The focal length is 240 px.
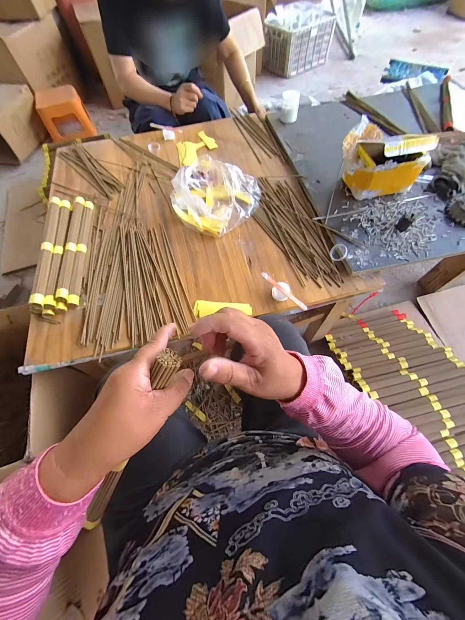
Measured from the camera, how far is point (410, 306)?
95.5cm

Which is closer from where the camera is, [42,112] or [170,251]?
[170,251]

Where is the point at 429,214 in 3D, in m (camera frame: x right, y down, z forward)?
(0.484, -0.235, 0.598)

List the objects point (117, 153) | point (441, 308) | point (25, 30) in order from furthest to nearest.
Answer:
point (25, 30) → point (441, 308) → point (117, 153)

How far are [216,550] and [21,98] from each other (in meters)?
2.22

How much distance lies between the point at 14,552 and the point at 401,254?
2.335ft

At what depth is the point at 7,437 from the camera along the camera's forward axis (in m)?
0.59

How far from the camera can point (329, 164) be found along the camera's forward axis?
0.69 meters

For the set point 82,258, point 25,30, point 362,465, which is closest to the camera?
point 362,465

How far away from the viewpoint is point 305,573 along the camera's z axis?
15.7cm

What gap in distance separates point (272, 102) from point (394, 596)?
1.51 m

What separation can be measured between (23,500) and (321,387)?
0.854ft

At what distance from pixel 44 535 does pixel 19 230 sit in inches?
58.68

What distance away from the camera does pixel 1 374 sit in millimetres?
652

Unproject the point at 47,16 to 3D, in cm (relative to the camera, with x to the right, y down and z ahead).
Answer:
(-107.6, -171.2, 141.7)

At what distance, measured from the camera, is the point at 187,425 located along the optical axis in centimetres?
48.8

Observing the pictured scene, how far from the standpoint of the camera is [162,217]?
65.6 cm

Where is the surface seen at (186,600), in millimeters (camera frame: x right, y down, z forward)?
(-30, 192, 161)

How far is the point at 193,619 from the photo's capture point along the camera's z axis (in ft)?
0.49

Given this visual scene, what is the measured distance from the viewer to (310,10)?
1.73 metres

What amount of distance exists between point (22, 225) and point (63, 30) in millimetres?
1347

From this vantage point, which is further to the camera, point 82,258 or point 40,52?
point 40,52
